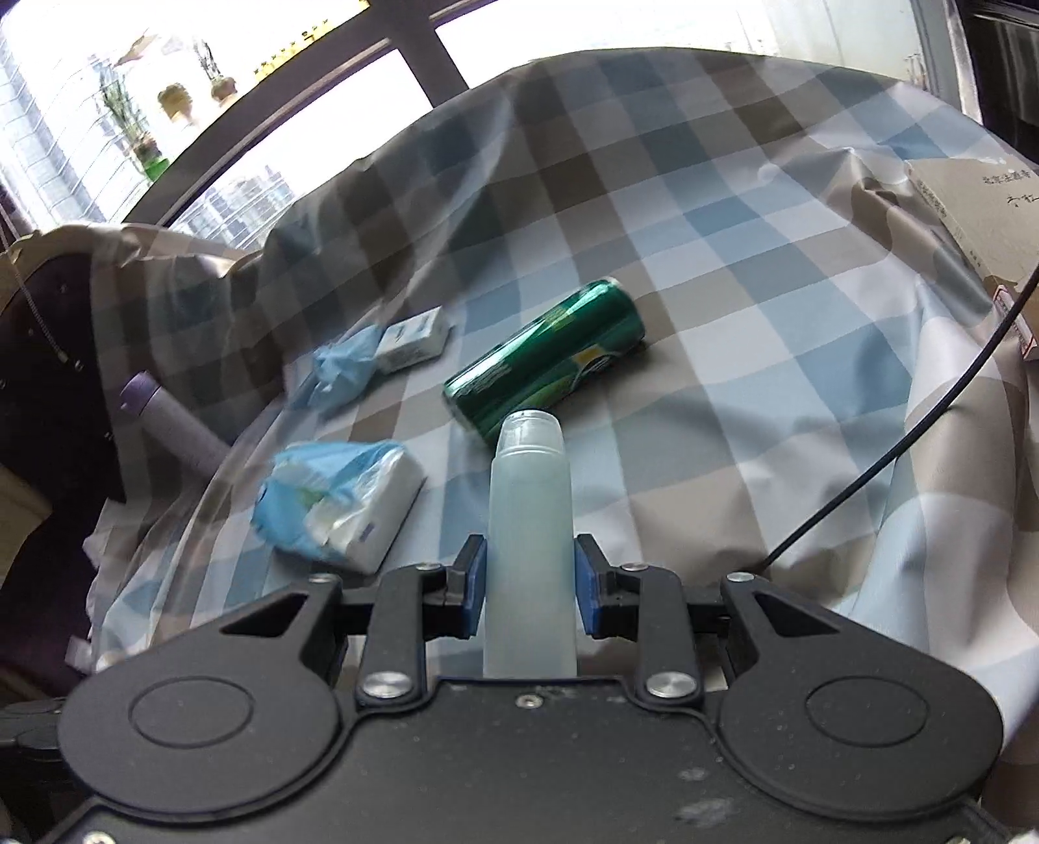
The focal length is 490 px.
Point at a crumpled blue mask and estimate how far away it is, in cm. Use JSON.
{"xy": [341, 371], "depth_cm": 47.5}
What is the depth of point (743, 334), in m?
0.296
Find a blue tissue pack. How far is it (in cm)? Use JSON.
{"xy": [338, 504], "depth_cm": 30.2}
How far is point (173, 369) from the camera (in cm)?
58.0
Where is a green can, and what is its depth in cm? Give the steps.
Pixel: (552, 361)
Endpoints: (464, 417), (632, 302)
Span in pixels = √((632 - 464)² + (417 - 302)²) = 204 px
Physical span ≈ 13.4 cm
Depth = focal length × physical span / span in pixels = 490 × 13.4 / 204 = 32.2 cm
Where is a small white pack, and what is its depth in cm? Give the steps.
Pixel: (416, 338)
Endpoints: (374, 357), (449, 327)
Span in pixels = √((449 - 374)² + (357 - 327)²) = 81 px
Physical span ≈ 8.2 cm
Depth = focal length × physical span / span in pixels = 490 × 8.2 / 81 = 49.6 cm
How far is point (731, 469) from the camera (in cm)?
23.9
